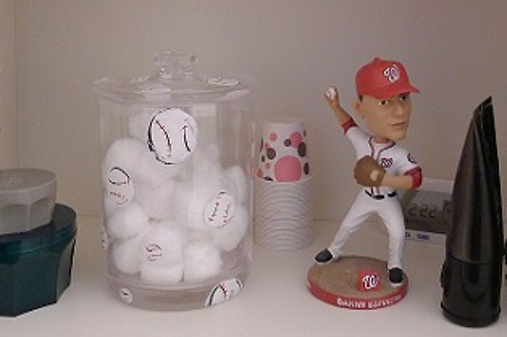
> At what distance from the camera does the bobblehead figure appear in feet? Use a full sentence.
Seen from the camera, the bobblehead figure lies at a depth of 3.5 feet.
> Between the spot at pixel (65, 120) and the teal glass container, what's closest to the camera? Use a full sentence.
Between the spot at pixel (65, 120) and the teal glass container, the one more in the foreground is the teal glass container.
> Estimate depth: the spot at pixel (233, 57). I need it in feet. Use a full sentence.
Seen from the camera, the spot at pixel (233, 57) lies at a depth of 4.0 feet.
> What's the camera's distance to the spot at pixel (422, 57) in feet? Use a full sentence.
The spot at pixel (422, 57) is at a depth of 4.0 feet.
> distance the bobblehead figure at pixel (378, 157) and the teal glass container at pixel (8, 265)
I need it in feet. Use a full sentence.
A string stretched from the bobblehead figure at pixel (378, 157) to the teal glass container at pixel (8, 265) would measure 1.0 feet.
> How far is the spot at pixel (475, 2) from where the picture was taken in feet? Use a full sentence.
The spot at pixel (475, 2) has a depth from the camera of 3.9 feet.
